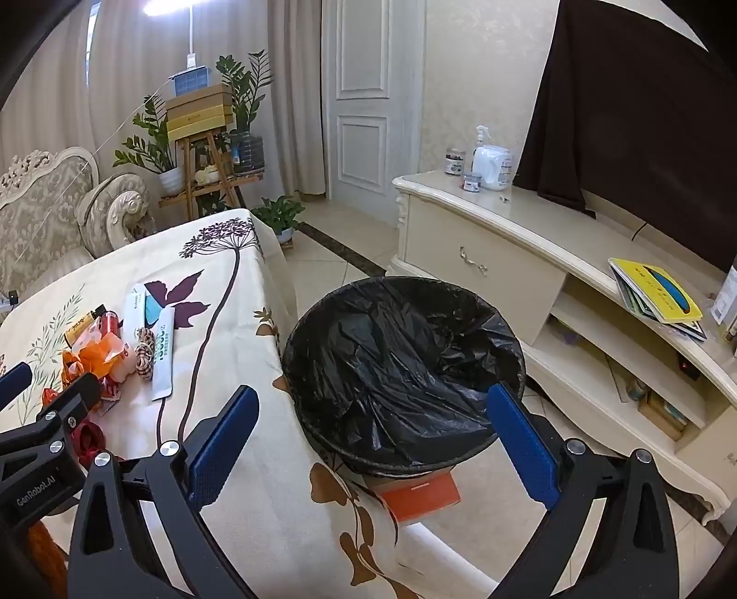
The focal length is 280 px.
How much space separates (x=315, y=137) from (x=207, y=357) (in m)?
2.154

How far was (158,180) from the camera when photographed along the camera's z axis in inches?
39.97

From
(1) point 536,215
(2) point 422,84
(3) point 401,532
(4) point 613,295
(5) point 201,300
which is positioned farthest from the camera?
(2) point 422,84

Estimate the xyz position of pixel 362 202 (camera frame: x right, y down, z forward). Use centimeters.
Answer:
(-6.7, -78.1, 195.5)

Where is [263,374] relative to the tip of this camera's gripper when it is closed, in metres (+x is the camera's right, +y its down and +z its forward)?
(-0.079, 0.010, 0.059)

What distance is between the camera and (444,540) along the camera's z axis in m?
0.539

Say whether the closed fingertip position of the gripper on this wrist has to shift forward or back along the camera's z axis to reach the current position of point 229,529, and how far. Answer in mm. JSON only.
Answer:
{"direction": "back", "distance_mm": 23}

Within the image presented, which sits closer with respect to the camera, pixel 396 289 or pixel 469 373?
pixel 469 373

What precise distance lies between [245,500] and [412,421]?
0.211 meters

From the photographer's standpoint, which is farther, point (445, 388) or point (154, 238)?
point (154, 238)

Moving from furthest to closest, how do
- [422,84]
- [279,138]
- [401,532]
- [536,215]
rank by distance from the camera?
[279,138] → [422,84] → [536,215] → [401,532]

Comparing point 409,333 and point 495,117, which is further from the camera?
point 495,117

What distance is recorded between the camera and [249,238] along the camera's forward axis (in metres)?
0.349

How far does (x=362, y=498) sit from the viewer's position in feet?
0.725

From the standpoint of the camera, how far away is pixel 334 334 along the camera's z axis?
14.95 inches

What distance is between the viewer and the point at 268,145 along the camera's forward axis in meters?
1.705

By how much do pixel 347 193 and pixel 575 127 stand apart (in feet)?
5.519

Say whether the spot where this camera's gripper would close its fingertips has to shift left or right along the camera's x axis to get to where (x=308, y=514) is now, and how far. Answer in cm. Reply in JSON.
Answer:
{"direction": "left", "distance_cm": 3.6}

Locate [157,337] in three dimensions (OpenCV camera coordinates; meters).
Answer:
(-0.191, 0.025, 0.199)

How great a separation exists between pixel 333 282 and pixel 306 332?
1015mm

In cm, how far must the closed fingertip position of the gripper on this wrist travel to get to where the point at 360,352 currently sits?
24.4

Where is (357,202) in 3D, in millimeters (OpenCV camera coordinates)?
(-106, -793, 1994)

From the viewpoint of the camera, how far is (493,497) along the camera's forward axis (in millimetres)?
617

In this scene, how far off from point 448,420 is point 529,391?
76.3 cm

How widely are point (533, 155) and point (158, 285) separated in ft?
4.016

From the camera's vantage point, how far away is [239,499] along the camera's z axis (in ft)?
0.399

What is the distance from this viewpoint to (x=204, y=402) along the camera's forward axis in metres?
0.166
